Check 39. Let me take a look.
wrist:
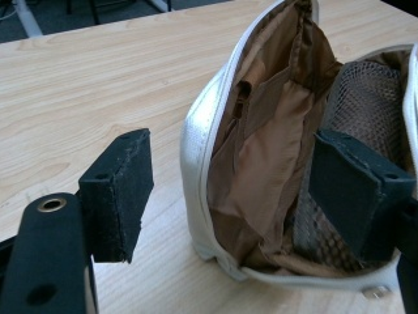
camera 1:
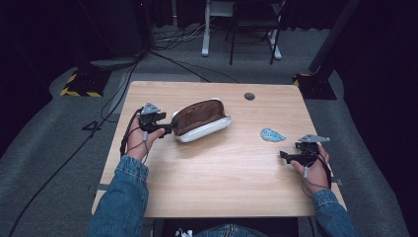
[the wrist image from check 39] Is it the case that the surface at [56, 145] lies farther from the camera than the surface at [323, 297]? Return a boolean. True
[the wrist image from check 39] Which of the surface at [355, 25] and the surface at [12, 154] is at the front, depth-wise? The closer one is the surface at [12, 154].
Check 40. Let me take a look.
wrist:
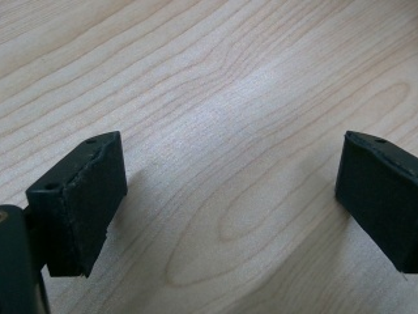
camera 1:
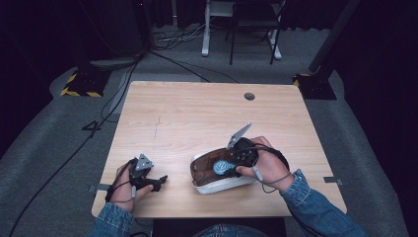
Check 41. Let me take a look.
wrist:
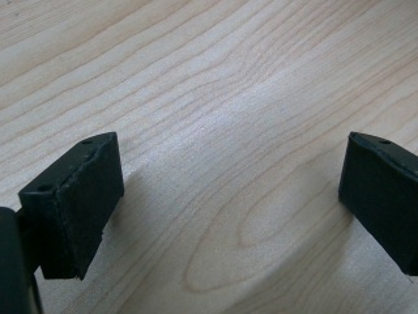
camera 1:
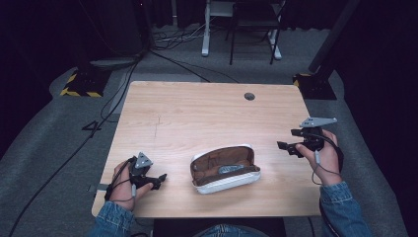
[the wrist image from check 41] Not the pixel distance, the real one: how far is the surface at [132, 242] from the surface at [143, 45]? They're about 0.088 meters apart.
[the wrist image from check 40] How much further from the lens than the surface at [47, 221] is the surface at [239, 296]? Approximately 0.025 meters.
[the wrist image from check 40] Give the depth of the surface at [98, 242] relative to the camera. 0.075 meters.
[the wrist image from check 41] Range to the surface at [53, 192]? Roughly 0.062 meters from the viewpoint.
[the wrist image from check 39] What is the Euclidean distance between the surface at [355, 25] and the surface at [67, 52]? I'd say 0.421 meters.
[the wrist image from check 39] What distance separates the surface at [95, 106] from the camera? Roughly 0.254 meters from the viewpoint.
